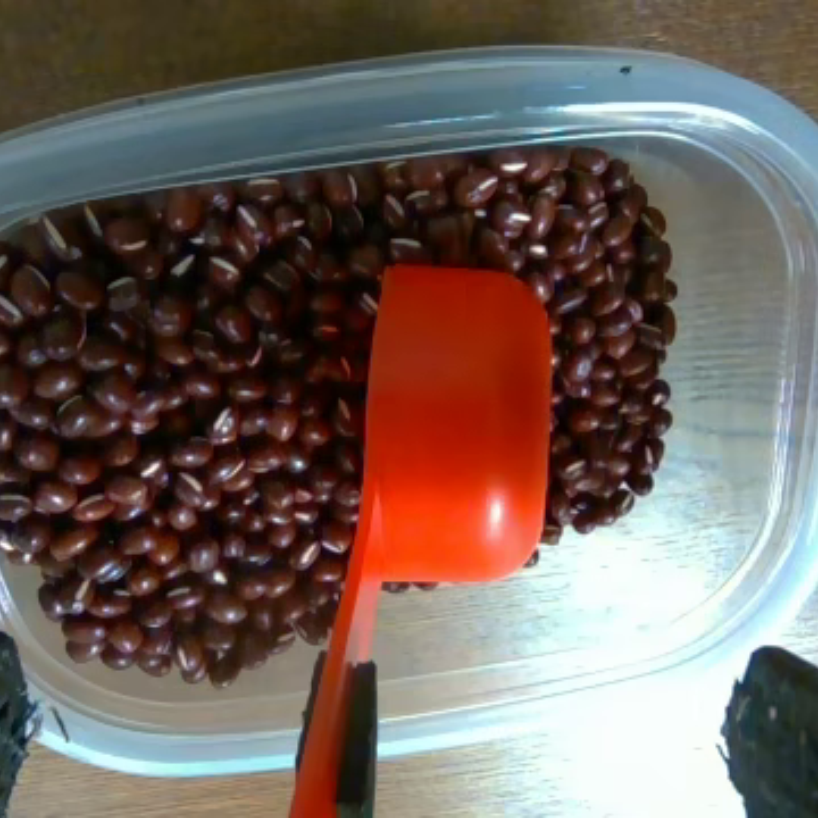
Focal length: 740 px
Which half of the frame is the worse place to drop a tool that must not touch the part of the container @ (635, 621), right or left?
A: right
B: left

A

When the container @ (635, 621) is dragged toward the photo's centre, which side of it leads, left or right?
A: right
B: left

B

